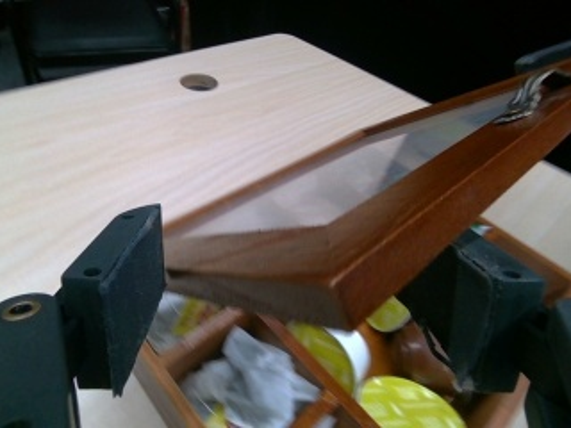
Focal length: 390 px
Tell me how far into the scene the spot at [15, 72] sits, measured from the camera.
1531 mm
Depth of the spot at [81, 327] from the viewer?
64 mm
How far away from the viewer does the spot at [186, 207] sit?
332 mm
